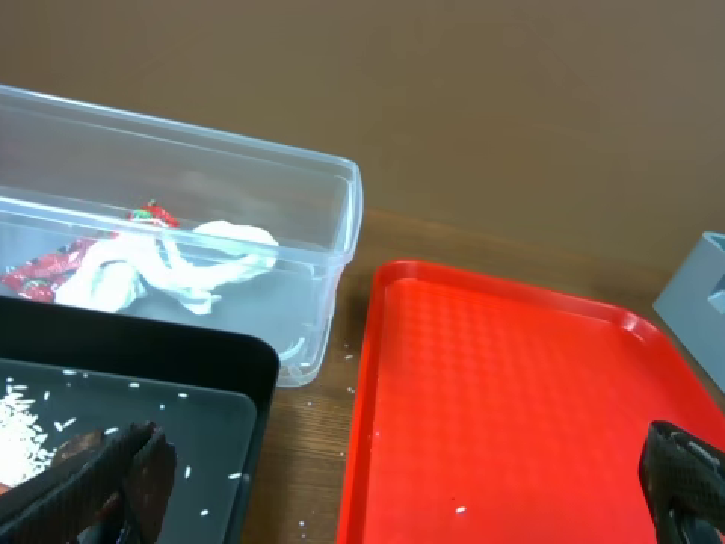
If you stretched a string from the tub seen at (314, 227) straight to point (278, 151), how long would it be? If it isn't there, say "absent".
Roughly 7.5 cm.
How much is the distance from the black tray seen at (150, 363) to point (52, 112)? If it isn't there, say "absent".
Roughly 24.7 cm.
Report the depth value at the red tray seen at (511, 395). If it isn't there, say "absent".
Roughly 36.5 cm.
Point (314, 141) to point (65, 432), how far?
Roughly 40.2 cm.
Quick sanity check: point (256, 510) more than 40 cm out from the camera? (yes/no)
No.
